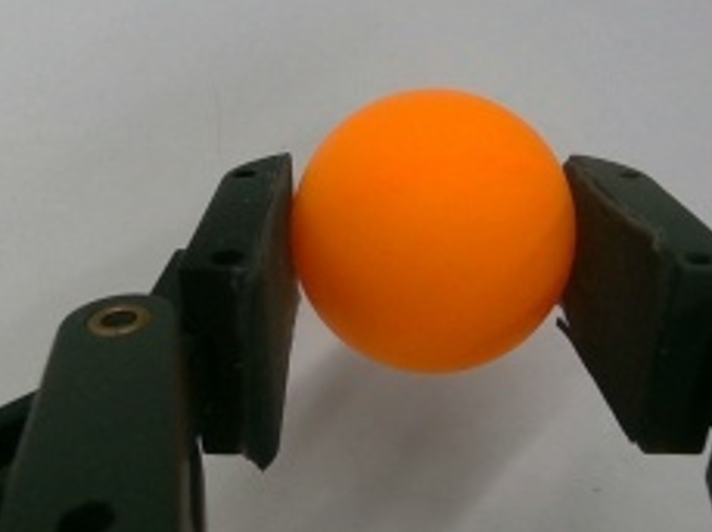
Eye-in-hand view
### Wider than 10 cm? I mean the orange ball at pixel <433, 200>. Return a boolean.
false

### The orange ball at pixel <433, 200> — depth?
9.3 cm

